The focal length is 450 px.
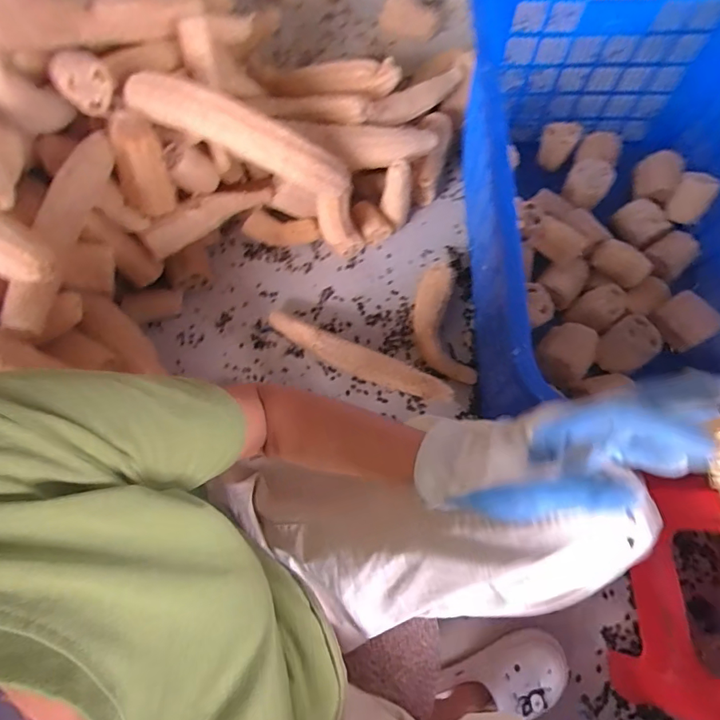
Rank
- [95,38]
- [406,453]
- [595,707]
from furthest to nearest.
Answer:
[95,38]
[595,707]
[406,453]

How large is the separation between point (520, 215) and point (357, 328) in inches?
15.92

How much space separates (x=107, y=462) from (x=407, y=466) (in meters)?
0.200

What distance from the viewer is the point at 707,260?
38.02 inches

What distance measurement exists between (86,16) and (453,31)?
953 millimetres

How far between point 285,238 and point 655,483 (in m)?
0.830

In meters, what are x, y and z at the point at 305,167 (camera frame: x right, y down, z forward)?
(-0.098, -0.348, 0.817)

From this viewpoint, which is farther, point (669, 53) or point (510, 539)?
point (669, 53)

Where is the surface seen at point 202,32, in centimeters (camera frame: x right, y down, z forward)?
(-28.8, -59.9, 82.5)

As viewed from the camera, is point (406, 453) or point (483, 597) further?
point (483, 597)

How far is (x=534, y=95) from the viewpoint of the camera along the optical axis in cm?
100.8

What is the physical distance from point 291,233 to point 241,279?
0.152 meters

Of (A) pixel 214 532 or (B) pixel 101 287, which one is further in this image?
(B) pixel 101 287

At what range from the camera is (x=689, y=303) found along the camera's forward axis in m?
0.861

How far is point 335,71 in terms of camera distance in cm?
92.8

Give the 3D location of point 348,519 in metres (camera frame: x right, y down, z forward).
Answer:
(-0.010, 0.146, 0.412)

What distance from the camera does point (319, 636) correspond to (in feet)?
1.289

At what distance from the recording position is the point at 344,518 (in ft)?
1.359

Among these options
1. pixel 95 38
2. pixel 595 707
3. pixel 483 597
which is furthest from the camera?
pixel 95 38

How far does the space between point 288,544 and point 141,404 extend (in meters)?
0.211

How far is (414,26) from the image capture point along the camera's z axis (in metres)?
1.276

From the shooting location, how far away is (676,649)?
0.627 meters

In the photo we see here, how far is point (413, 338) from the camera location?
0.964 meters
